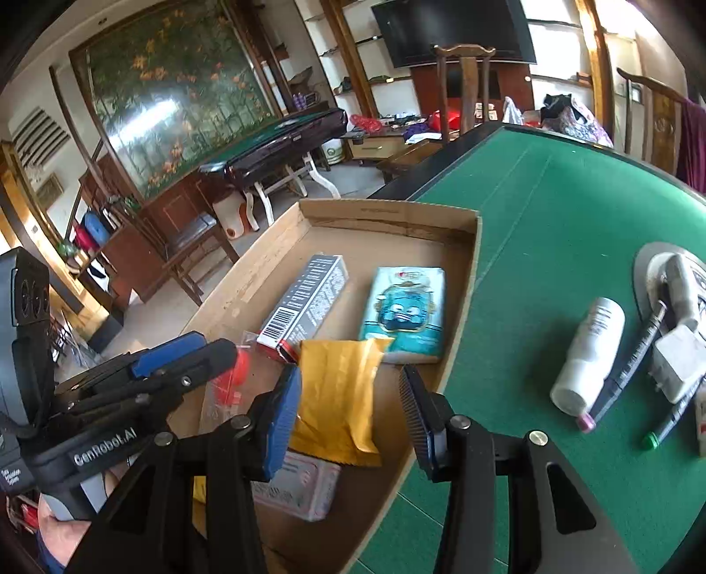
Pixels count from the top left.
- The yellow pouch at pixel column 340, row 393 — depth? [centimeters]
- Depth: 14.5 cm.
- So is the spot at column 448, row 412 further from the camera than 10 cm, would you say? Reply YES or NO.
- NO
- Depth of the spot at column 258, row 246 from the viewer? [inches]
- About 10.5 in from the camera.
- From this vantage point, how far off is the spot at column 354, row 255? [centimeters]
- Roughly 26.4 cm.
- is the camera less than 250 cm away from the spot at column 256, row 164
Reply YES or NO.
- YES
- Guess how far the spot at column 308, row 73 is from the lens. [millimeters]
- About 2368 mm from the camera.
